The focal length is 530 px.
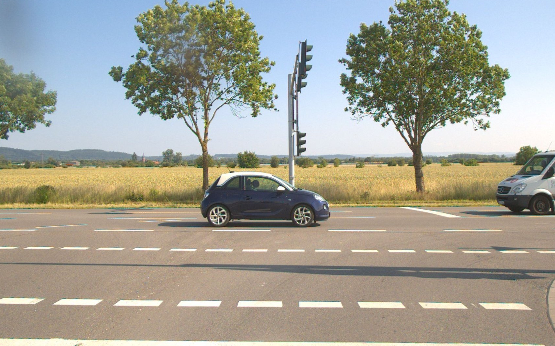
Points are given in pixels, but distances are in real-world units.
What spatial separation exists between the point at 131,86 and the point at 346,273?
2685 cm

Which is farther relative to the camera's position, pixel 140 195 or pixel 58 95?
pixel 58 95

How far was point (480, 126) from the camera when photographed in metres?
33.8

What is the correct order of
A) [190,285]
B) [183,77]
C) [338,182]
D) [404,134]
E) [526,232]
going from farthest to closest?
[338,182] > [404,134] > [183,77] > [526,232] > [190,285]

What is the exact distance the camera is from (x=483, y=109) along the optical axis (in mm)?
33302

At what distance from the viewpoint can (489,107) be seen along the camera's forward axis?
104 ft

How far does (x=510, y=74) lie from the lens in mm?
33581

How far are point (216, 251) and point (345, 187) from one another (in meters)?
28.3

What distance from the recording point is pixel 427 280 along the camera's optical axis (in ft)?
23.8

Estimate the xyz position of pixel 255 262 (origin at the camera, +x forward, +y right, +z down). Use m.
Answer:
(8.74, -0.37, 1.41)

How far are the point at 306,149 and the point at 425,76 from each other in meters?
10.8

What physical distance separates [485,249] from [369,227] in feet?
14.8

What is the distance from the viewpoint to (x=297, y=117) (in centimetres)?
2756

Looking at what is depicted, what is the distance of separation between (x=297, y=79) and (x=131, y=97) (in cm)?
1396

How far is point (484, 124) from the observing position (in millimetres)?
34046

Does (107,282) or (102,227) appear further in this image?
(102,227)

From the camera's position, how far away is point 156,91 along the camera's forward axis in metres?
33.3

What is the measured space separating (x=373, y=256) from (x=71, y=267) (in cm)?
498

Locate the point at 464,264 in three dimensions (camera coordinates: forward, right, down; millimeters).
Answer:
(8434, 3008, 1410)

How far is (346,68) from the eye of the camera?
33.8 meters

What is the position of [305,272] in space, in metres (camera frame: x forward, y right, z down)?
(7.76, 0.41, 1.40)

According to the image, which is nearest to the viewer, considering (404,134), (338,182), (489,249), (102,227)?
(489,249)

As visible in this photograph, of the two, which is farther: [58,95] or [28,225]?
[58,95]
